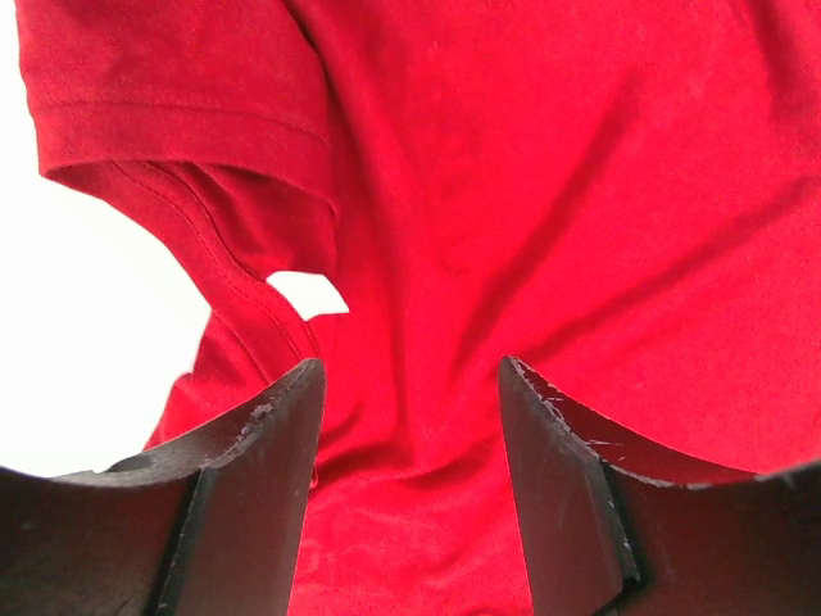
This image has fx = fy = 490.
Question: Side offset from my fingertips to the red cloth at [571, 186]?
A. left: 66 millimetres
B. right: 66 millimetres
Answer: B

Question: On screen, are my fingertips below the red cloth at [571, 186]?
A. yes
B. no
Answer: A

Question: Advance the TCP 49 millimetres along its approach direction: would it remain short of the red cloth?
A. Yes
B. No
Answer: A

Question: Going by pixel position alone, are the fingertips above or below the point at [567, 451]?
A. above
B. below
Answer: A

